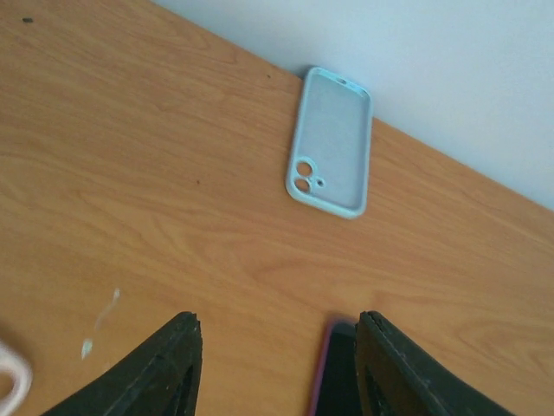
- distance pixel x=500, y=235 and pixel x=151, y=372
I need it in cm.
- ~42.2 cm
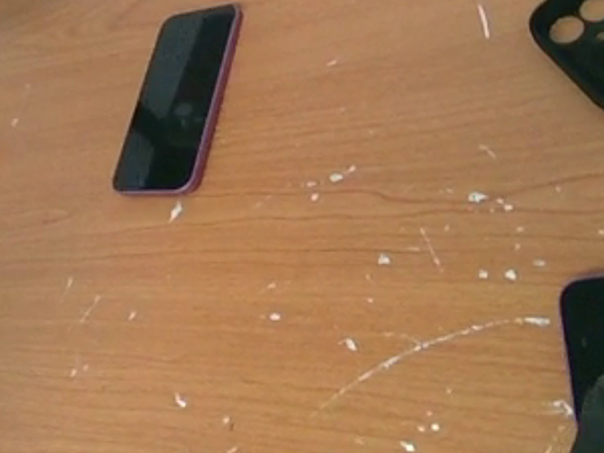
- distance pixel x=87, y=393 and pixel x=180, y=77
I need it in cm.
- ~22.0 cm
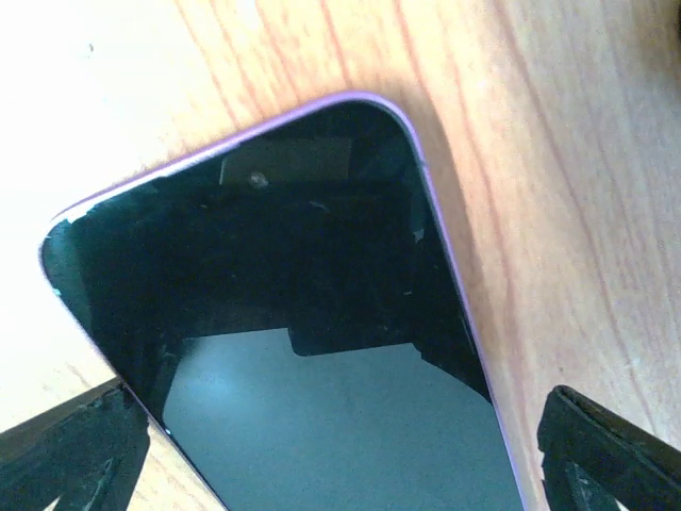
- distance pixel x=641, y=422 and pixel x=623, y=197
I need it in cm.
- ~7.3 cm
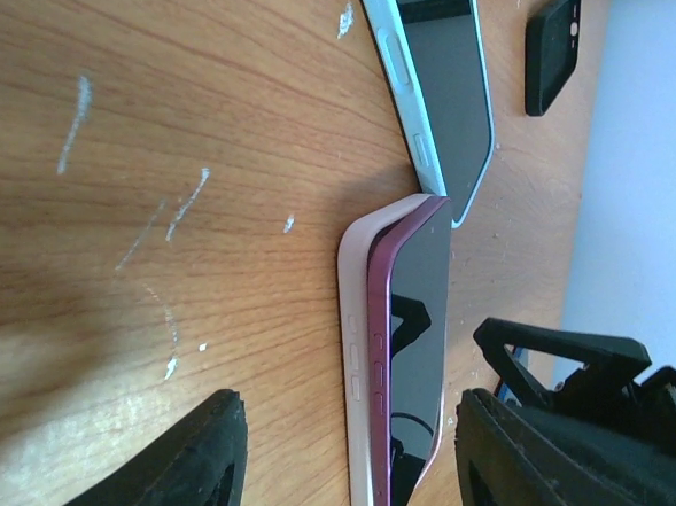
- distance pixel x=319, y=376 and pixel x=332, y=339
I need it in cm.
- ~1.5 cm
